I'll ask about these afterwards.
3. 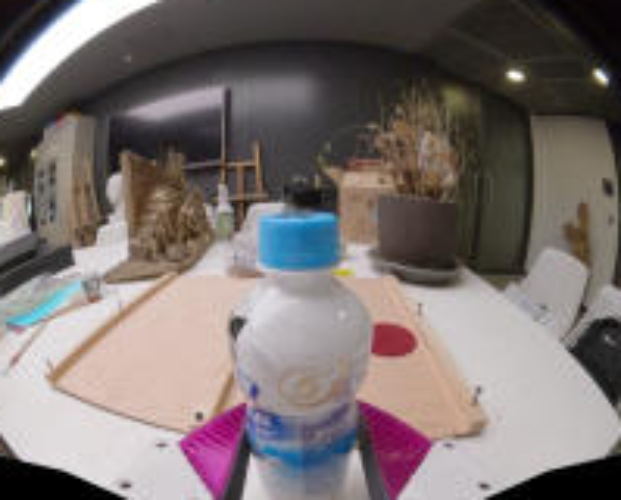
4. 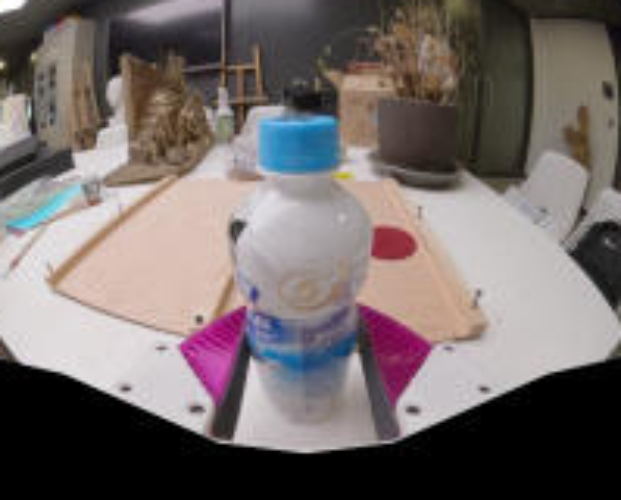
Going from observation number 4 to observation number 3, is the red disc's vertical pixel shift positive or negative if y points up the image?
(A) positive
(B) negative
(B)
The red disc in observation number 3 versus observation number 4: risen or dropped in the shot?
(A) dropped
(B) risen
(A)
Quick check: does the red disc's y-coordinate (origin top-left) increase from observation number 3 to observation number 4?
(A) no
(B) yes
(A)
